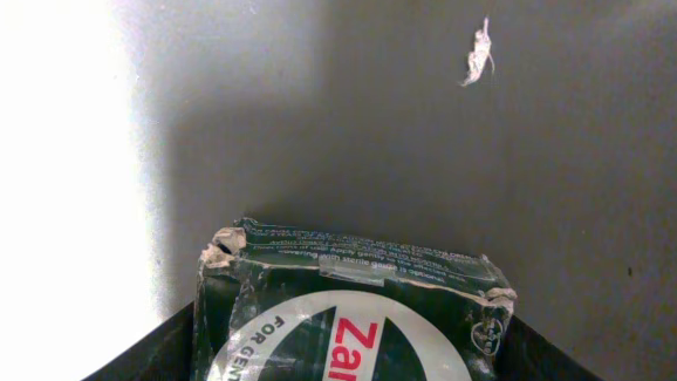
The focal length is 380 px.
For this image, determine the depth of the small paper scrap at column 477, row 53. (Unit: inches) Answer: 3.5
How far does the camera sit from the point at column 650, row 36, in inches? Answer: 3.5
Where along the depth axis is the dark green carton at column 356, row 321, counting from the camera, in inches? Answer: 2.7
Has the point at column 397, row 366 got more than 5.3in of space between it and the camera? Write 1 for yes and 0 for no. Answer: 0
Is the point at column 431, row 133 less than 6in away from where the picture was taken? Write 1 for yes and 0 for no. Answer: 1
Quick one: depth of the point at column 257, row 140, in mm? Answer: 91
